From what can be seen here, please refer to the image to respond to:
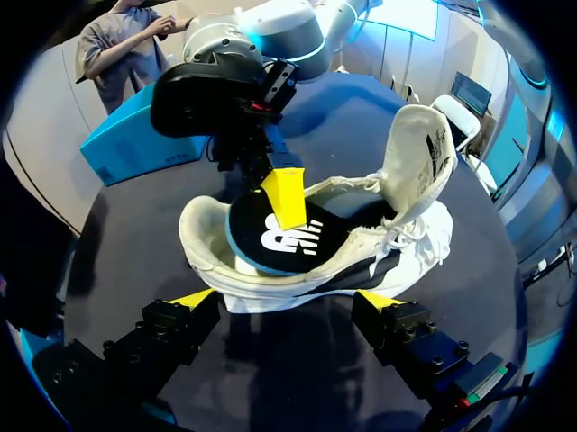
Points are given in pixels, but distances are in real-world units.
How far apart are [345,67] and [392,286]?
84.93 inches

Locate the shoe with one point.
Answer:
(397, 243)

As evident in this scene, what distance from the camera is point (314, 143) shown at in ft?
1.083

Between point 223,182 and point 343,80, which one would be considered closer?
point 223,182

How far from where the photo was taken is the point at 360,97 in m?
0.482

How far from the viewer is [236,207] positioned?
0.412 feet

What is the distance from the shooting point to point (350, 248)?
0.320 ft

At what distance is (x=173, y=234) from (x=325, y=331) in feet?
0.753

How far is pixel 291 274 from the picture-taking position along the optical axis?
0.372 feet

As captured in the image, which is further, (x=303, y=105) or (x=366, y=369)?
(x=303, y=105)

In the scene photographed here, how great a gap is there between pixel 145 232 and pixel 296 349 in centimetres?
26.8

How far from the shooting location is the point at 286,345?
160 mm

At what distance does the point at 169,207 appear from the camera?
26.4cm

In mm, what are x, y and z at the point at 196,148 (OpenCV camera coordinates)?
(-168, -134, 307)

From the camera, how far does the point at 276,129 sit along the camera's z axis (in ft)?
0.415

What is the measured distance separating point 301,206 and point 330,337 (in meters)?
0.138

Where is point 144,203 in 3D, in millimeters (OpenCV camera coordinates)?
(-256, -30, 273)
